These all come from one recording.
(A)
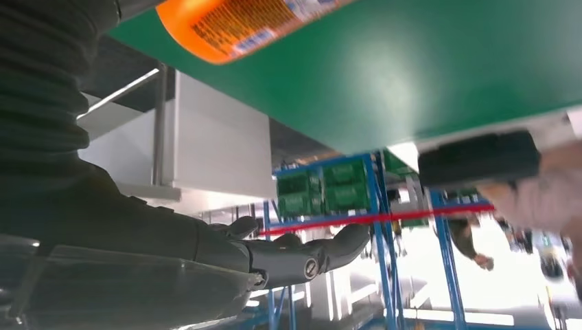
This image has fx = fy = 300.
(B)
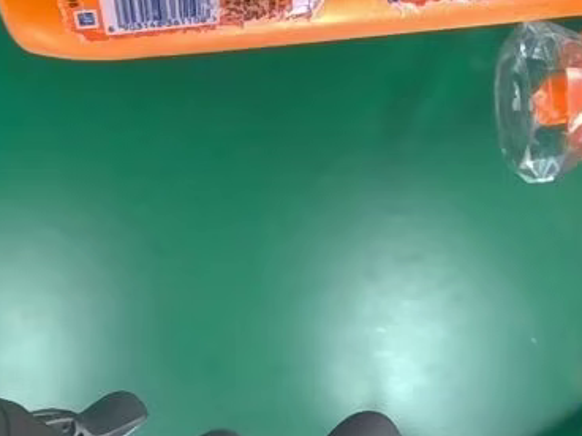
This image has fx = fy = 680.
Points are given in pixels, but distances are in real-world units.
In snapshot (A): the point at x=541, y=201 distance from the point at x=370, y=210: 1.4 meters
